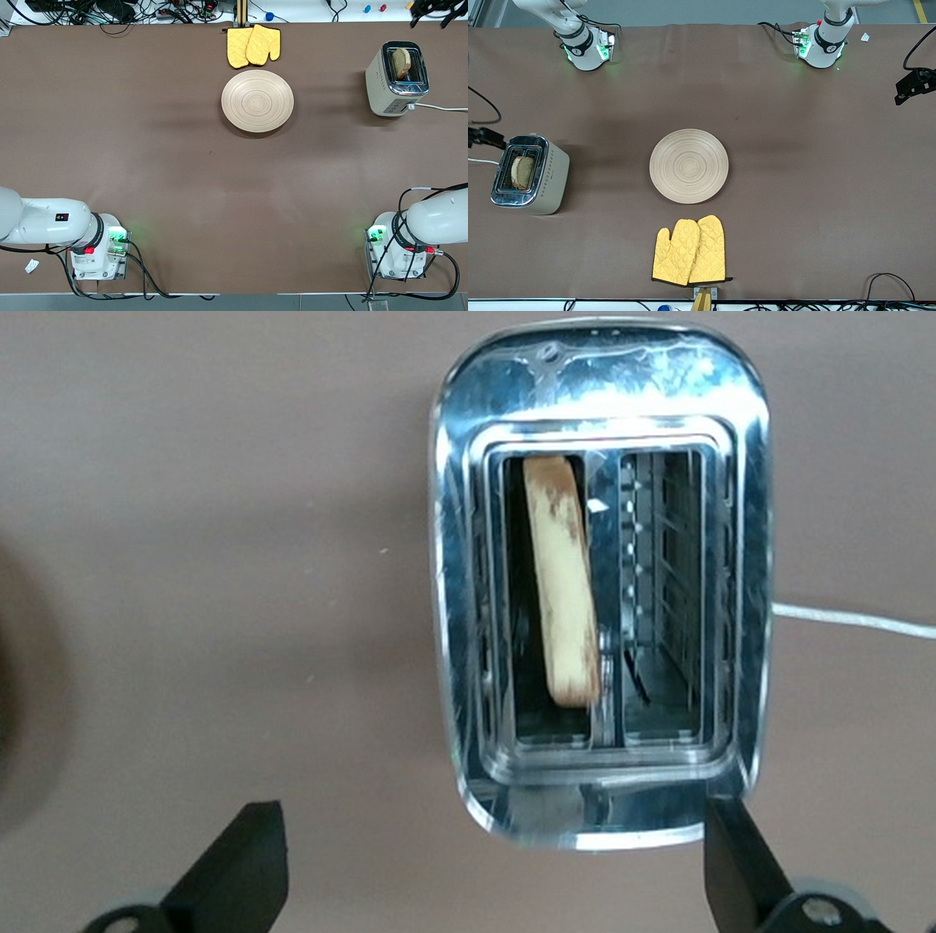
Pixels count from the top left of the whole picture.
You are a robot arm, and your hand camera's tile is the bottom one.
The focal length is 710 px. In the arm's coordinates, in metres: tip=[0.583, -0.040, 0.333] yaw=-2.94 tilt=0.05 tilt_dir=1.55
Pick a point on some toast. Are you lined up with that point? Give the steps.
Toast: at (563, 579)
Spot straight below the gripper: (521, 613)
Offset right in the image ≈ 0.019 m
Offset up in the image ≈ 0.027 m
Image right, in the arm's axes = (cos(yaw), sin(yaw)) = (cos(-2.94), sin(-2.94)) = (-0.980, -0.200)
Image up, in the arm's axes = (-sin(yaw), cos(yaw)) = (0.200, -0.980)
Move = offset right × image right + offset up × image up = 0.019 × (-0.980, -0.200) + 0.027 × (0.200, -0.980) = (-0.013, -0.030) m
New position = tip + move = (0.583, -0.040) + (-0.013, -0.030) = (0.570, -0.070) m
Length of the move = √((-0.013)² + (-0.030)²) = 0.033 m
Lined up (within 0.02 m)? 0.033 ≥ 0.02, so no
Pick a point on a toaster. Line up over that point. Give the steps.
Toaster: at (594, 383)
Spot straight below the gripper: (521, 613)
Offset right in the image ≈ 0.033 m
Offset up in the image ≈ 0.107 m
Image right, in the arm's axes = (cos(yaw), sin(yaw)) = (cos(-2.94), sin(-2.94)) = (-0.980, -0.200)
Image up, in the arm's axes = (-sin(yaw), cos(yaw)) = (0.200, -0.980)
Move = offset right × image right + offset up × image up = 0.033 × (-0.980, -0.200) + 0.107 × (0.200, -0.980) = (-0.011, -0.111) m
New position = tip + move = (0.583, -0.040) + (-0.011, -0.111) = (0.572, -0.151) m
Length of the move = √((-0.011)² + (-0.111)²) = 0.112 m
Already lined up (within 0.02 m)? 0.112 ≥ 0.02, so no
